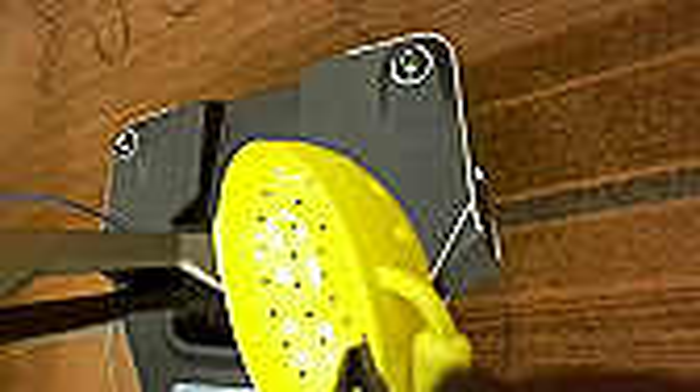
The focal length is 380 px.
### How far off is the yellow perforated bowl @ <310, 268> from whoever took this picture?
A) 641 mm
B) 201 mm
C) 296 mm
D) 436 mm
B

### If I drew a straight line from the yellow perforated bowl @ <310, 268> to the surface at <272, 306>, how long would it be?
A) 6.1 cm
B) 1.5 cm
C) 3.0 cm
C

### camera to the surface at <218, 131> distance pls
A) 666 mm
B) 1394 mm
A

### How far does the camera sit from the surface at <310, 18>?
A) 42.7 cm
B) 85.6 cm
B

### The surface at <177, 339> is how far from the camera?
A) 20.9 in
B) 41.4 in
A

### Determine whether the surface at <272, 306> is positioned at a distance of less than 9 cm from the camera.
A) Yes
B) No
B

